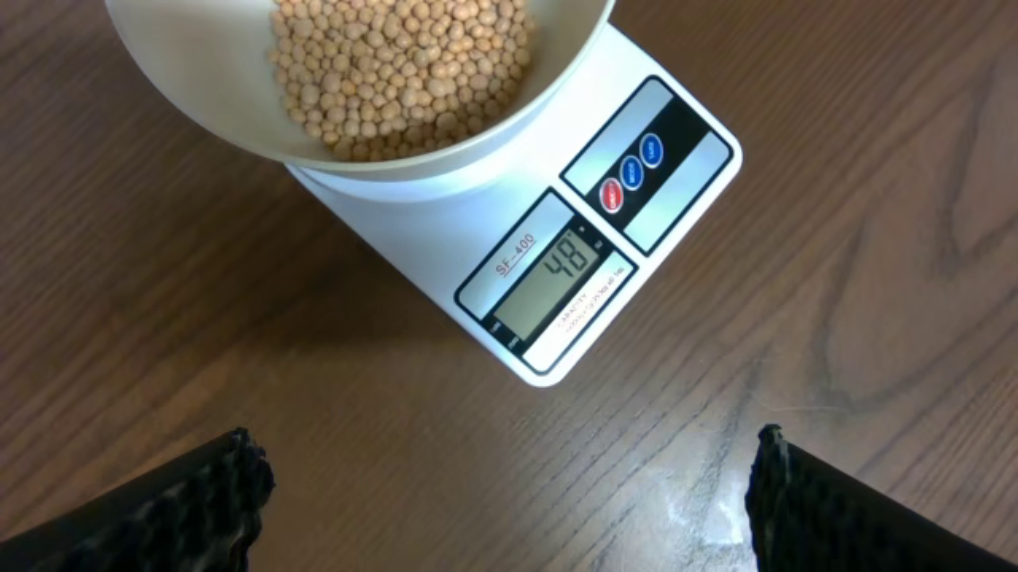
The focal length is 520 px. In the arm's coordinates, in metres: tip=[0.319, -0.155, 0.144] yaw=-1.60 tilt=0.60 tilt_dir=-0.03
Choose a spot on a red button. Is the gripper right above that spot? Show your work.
Red button: pixel (610, 188)
Where the gripper would land: (511, 401)
Offset right in the picture ≈ 0.045 m
Offset up in the picture ≈ 0.100 m
Picture right, in the arm's axes = (cos(yaw), sin(yaw)) = (cos(-1.60), sin(-1.60)) = (-0.029, -1.000)
Picture up, in the arm's axes = (-sin(yaw), cos(yaw)) = (1.000, -0.029)
Move = offset right × picture right + offset up × picture up = 0.045 × (-0.029, -1.000) + 0.100 × (1.000, -0.029) = (0.099, -0.048) m
Goal = tip + move = (0.319, -0.155) + (0.099, -0.048) = (0.418, -0.203) m
Distance to move = √(0.099² + (-0.048)²) = 0.110 m
Lined up (within 0.02 m)? 0.110 ≥ 0.02, so no
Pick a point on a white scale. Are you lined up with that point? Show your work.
White scale: pixel (532, 253)
Where the gripper would land: (511, 401)
Offset right in the picture ≈ 0.009 m
Offset up in the picture ≈ 0.068 m
Picture right, in the arm's axes = (cos(yaw), sin(yaw)) = (cos(-1.60), sin(-1.60)) = (-0.029, -1.000)
Picture up, in the arm's axes = (-sin(yaw), cos(yaw)) = (1.000, -0.029)
Move = offset right × picture right + offset up × picture up = 0.009 × (-0.029, -1.000) + 0.068 × (1.000, -0.029) = (0.068, -0.011) m
Goal = tip + move = (0.319, -0.155) + (0.068, -0.011) = (0.387, -0.166) m
Distance to move = √(0.068² + (-0.011)²) = 0.069 m
Lined up (within 0.02 m)? 0.069 ≥ 0.02, so no
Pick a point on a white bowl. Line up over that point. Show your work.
White bowl: pixel (199, 42)
Where the gripper would land: (511, 401)
Offset right in the picture ≈ -0.118 m
Offset up in the picture ≈ 0.138 m
Picture right, in the arm's axes = (cos(yaw), sin(yaw)) = (cos(-1.60), sin(-1.60)) = (-0.029, -1.000)
Picture up, in the arm's axes = (-sin(yaw), cos(yaw)) = (1.000, -0.029)
Move = offset right × picture right + offset up × picture up = -0.118 × (-0.029, -1.000) + 0.138 × (1.000, -0.029) = (0.141, 0.114) m
Goal = tip + move = (0.319, -0.155) + (0.141, 0.114) = (0.460, -0.041) m
Distance to move = √(0.141² + 0.114²) = 0.181 m
Lined up to begin with (within 0.02 m)? 0.181 ≥ 0.02, so no
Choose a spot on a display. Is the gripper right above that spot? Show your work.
Display: pixel (567, 262)
Where the gripper would land: (511, 401)
Offset right in the picture ≈ 0.025 m
Offset up in the picture ≈ 0.065 m
Picture right, in the arm's axes = (cos(yaw), sin(yaw)) = (cos(-1.60), sin(-1.60)) = (-0.029, -1.000)
Picture up, in the arm's axes = (-sin(yaw), cos(yaw)) = (1.000, -0.029)
Move = offset right × picture right + offset up × picture up = 0.025 × (-0.029, -1.000) + 0.065 × (1.000, -0.029) = (0.064, -0.027) m
Goal = tip + move = (0.319, -0.155) + (0.064, -0.027) = (0.383, -0.182) m
Distance to move = √(0.064² + (-0.027)²) = 0.069 m
Lined up (within 0.02 m)? 0.069 ≥ 0.02, so no
